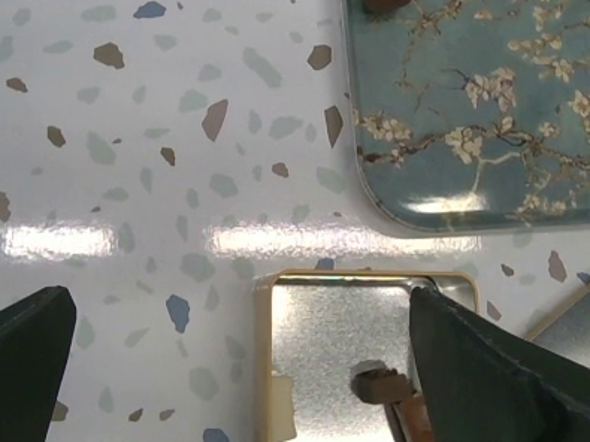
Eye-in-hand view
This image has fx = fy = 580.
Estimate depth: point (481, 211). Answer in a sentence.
Its depth is about 37.4 centimetres.
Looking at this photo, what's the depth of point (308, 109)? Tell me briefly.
Close to 36.2 centimetres.
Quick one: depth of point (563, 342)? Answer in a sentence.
The camera is 37.8 centimetres from point (563, 342).
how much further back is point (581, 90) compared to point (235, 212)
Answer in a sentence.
Depth difference is 5.6 centimetres.
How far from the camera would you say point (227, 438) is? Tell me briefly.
Approximately 32.7 centimetres.
